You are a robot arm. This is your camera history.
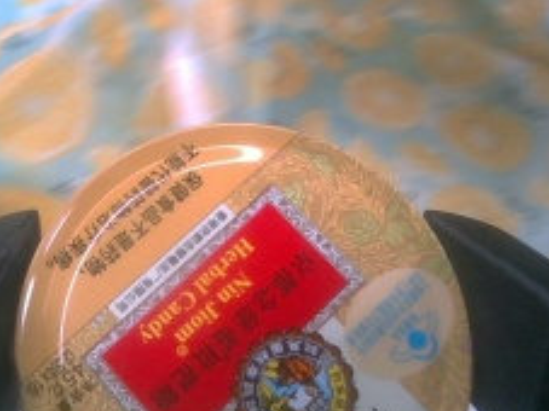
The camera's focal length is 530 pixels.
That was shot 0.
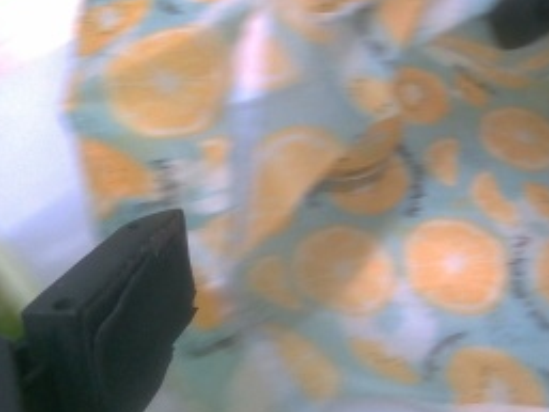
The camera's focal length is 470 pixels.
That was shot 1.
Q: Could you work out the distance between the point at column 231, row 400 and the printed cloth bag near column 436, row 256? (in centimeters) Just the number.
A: 11.5
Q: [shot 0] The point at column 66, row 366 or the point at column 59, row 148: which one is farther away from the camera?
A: point at column 59, row 148
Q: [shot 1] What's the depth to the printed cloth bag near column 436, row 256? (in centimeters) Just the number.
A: 22.3
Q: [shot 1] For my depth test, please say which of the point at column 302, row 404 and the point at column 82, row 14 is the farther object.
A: point at column 82, row 14
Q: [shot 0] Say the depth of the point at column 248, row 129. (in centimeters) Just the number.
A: 7.8
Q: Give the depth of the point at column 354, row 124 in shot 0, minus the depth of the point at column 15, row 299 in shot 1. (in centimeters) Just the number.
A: 17.3
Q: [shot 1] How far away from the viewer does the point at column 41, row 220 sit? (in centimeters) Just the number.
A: 24.4
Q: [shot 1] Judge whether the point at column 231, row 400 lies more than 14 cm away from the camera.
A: yep
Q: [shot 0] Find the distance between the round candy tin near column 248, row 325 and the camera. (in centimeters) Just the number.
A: 7.2
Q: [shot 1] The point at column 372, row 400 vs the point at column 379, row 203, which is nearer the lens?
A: point at column 372, row 400
